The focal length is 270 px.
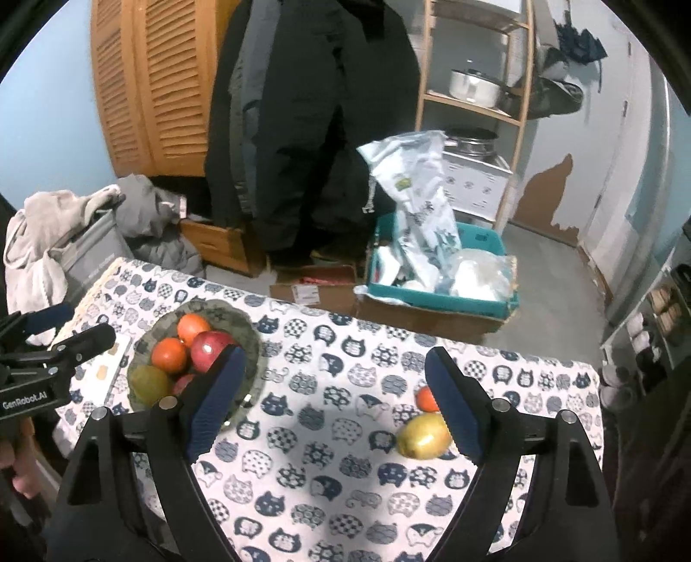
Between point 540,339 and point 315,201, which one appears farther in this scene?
point 540,339

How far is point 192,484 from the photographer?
0.140ft

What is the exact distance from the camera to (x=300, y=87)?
434 millimetres

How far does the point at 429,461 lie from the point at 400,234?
1.474 feet

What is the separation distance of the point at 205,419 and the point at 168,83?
0.91m

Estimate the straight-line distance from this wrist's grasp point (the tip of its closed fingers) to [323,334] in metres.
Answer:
0.28

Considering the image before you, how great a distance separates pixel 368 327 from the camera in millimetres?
420

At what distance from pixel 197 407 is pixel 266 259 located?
1.00 meters

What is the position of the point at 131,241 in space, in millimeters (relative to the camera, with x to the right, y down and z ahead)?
(-718, -137, 736)

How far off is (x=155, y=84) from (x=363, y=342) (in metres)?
0.95

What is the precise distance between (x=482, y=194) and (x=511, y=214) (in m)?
1.03

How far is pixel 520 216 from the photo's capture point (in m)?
1.35

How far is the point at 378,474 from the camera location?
278mm

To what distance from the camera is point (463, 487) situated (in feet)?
0.83

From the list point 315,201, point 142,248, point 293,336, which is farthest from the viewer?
point 142,248

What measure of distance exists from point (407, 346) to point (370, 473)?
7.94 inches

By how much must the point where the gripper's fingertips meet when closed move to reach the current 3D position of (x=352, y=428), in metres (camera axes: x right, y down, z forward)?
(0.024, 0.167, 0.194)

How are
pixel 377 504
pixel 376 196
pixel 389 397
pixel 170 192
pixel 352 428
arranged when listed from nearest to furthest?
1. pixel 377 504
2. pixel 352 428
3. pixel 389 397
4. pixel 376 196
5. pixel 170 192

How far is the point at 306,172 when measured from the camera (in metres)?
0.56

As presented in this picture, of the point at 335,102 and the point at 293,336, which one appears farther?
the point at 335,102

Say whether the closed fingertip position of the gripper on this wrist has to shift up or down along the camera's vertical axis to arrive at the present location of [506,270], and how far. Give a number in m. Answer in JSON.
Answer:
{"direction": "up", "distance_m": 0.055}

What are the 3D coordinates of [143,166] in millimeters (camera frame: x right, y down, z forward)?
(-752, -447, 781)

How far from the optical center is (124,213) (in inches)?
26.21

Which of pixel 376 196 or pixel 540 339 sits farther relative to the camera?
pixel 540 339

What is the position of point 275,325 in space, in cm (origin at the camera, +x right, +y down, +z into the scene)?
(-9.8, 7.7, 43.5)

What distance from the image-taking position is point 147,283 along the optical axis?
0.50 m

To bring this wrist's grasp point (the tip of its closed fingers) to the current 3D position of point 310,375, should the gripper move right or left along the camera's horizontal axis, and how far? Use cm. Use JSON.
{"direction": "left", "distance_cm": 3.4}
